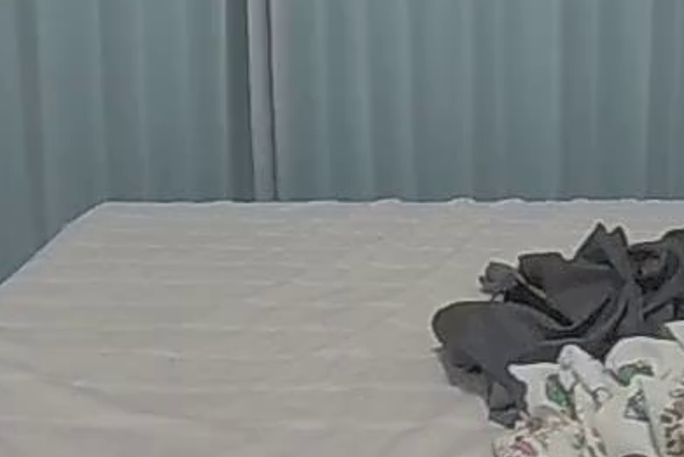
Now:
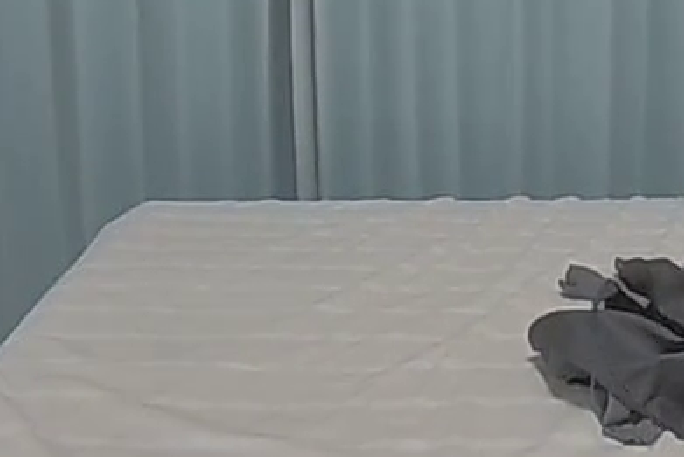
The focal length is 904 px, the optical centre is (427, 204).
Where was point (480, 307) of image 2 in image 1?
[400, 300]
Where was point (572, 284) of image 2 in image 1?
[488, 279]
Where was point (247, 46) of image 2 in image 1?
[206, 54]
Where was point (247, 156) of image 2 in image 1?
[207, 161]
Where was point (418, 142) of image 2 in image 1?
[373, 147]
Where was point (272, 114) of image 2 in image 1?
[231, 120]
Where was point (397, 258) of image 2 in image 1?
[333, 256]
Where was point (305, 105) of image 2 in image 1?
[262, 112]
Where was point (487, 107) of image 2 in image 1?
[439, 113]
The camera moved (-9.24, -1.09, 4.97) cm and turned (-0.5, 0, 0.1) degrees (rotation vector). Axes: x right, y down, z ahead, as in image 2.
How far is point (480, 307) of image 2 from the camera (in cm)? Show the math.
In image 1: (400, 300)
Lens distortion: small
Corrected for the turn = (400, 300) rotated by (0.5, 0, -0.1) degrees = (400, 292)
Shift in x = 400 − 480 = -80 px
Pixels from centre = 400 − 427 = -27 px
Depth = (focal length × move right − pixels from centre × move ahead) ÷ shift = (904 × (-9.24) − (-27) × 4.97) ÷ (-80) = (-8352.96 − (-134.19)) ÷ (-80) = -8218.77 ÷ (-80) = 102.7 cm
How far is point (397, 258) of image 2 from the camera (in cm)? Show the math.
In image 1: (333, 256)
Lens distortion: small
Corrected for the turn = (333, 256) rotated by (0.5, 0, -0.1) degrees = (333, 248)
Shift in x = 333 − 397 = -64 px
Pixels from centre = 333 − 427 = -94 px
Depth = (focal length × move right − pixels from centre × move ahead) ÷ shift = (904 × (-9.24) − (-94) × 4.97) ÷ (-64) = (-8352.96 − (-467.18)) ÷ (-64) = -7885.78 ÷ (-64) = 123.2 cm
